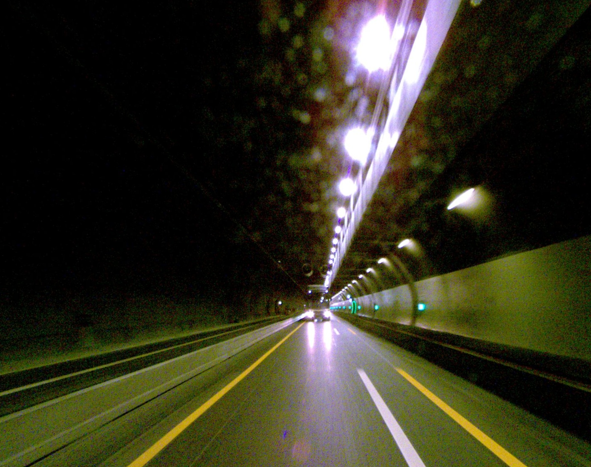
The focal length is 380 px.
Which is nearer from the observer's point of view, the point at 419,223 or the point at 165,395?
the point at 165,395

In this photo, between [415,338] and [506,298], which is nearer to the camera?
[506,298]

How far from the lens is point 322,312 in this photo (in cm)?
4114

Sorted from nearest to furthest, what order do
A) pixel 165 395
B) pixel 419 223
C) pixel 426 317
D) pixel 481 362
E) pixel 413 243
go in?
pixel 165 395 → pixel 481 362 → pixel 419 223 → pixel 413 243 → pixel 426 317

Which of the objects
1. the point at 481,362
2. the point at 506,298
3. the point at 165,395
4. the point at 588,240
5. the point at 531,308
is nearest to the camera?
the point at 165,395

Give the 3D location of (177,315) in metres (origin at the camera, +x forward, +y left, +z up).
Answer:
(27.16, 8.26, -5.81)

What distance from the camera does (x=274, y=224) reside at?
2987 cm

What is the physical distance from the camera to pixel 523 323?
11413mm

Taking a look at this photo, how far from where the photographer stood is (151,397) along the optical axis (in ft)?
21.1

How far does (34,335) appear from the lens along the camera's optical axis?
13.8 meters

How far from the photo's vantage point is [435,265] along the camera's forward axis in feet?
64.2

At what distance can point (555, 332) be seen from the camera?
9680 mm

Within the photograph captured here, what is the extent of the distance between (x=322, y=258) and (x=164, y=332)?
29.8 m

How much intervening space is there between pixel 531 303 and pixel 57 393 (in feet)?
42.1

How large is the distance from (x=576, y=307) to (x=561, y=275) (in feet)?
3.29

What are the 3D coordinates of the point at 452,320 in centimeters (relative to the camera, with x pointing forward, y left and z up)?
(1805, -786, -422)

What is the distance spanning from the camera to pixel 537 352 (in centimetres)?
1012

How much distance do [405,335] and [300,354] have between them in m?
8.09

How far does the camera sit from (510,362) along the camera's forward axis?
9.02 meters

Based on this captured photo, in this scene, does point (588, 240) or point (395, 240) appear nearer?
point (588, 240)

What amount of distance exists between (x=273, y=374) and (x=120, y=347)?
11.6m

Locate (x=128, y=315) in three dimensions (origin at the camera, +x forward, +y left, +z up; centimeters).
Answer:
(2061, 880, -439)

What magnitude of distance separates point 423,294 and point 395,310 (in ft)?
32.2
